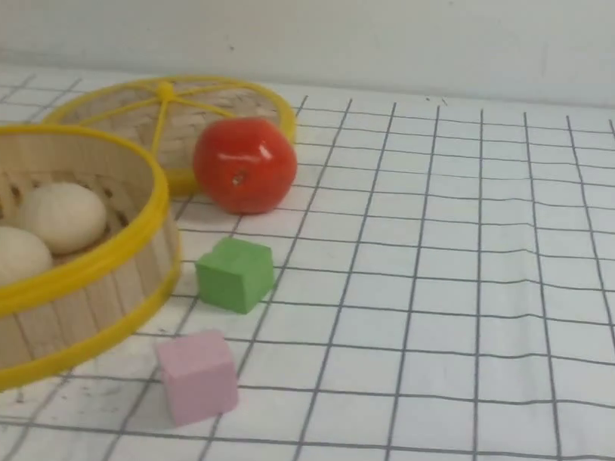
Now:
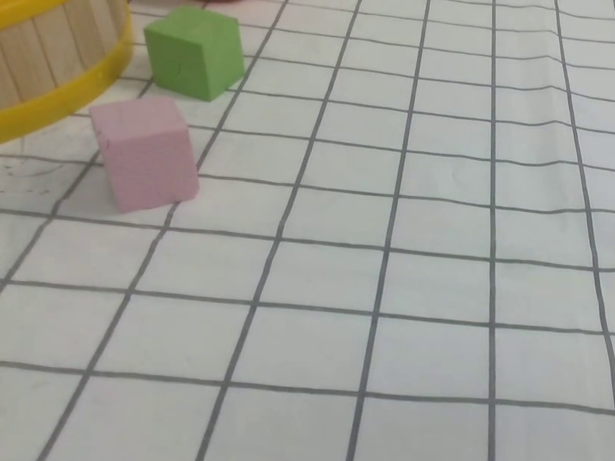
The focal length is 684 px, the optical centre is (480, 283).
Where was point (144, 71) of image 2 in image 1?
[192, 288]
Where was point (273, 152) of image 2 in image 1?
[297, 359]
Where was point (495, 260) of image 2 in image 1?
[476, 453]
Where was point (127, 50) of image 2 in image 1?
[177, 268]
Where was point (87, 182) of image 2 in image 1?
[148, 398]
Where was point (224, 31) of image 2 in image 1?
[260, 260]
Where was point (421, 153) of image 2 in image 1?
[418, 351]
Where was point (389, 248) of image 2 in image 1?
[390, 446]
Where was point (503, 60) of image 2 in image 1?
[488, 253]
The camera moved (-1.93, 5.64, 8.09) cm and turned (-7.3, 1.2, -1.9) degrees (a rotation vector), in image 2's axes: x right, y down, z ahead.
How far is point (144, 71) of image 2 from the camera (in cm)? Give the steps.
In image 1: (192, 288)
Lens distortion: small
With the camera's turn undone = (192, 288) rotated by (7.3, -1.2, 1.9) degrees = (174, 190)
Disparity in y = 190 − 71 = 119 px
Pixels from centre = 190 − 283 = -93 px
Depth = (focal length × move down − pixels from centre × move ahead) / disparity = (684 × 5.64 − (-93) × 8.09) / 119 = (3857.76 − (-752.37)) / 119 = 4610.13 / 119 = 38.7 cm
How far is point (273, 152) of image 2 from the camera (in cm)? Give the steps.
In image 1: (297, 359)
Lens distortion: small
With the camera's turn undone = (297, 359) rotated by (7.3, -1.2, 1.9) degrees = (282, 265)
Disparity in y = 265 − 152 = 113 px
Pixels from centre = 265 − 283 = -18 px
Depth = (focal length × move down − pixels from centre × move ahead) / disparity = (684 × 5.64 − (-18) × 8.09) / 113 = (3857.76 − (-145.62)) / 113 = 4003.38 / 113 = 35.4 cm
